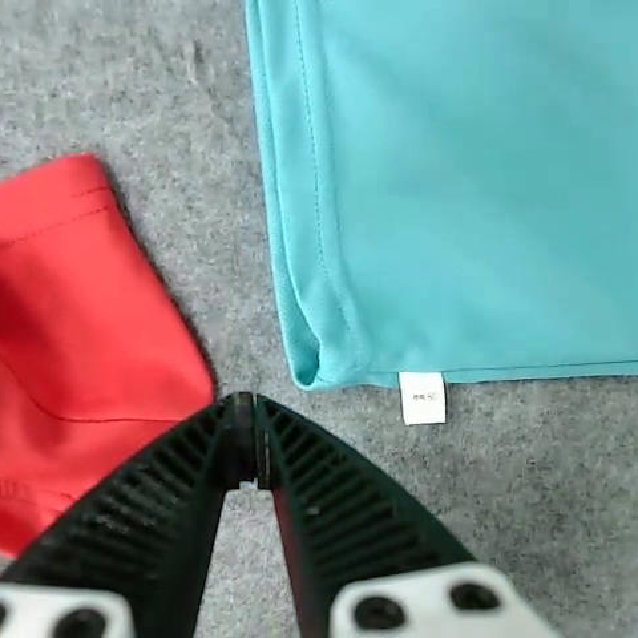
Along the viewing direction, how far away is the flat teal jersey shirt located at column 505, row 185 (millimetres)? Roughly is fine.
200 mm
Along the viewing direction, how far away is the small white label located at column 420, row 399 (millimetres)? Roughly is fine.
211 mm
Along the viewing direction, how far away is the crumpled red cotton shirt located at column 12, row 346 (millimetres)? Roughly is fine.
203 mm
Along the viewing direction, how far away is the grey felt-covered desk located at column 27, row 80 (millimetres)? Roughly is fine.
196 mm
I need the actual distance from the flat teal jersey shirt located at column 505, row 185 to the crumpled red cotton shirt located at column 12, row 346, not the on-screen one. [millimetres] Roughly is fine.
172 mm
